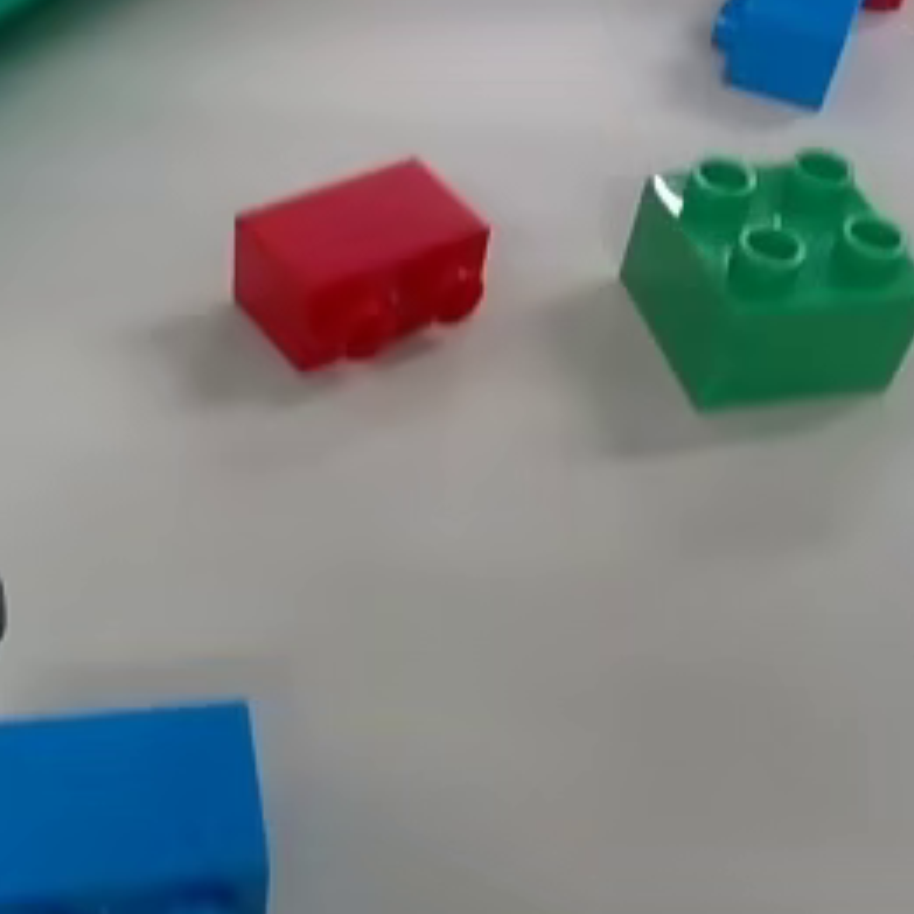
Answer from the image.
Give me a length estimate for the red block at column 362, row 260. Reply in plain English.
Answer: Lengthwise, the red block at column 362, row 260 comes in at around 0.037 m.
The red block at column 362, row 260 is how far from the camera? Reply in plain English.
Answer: The distance from the camera to the red block at column 362, row 260 is 0.190 m.
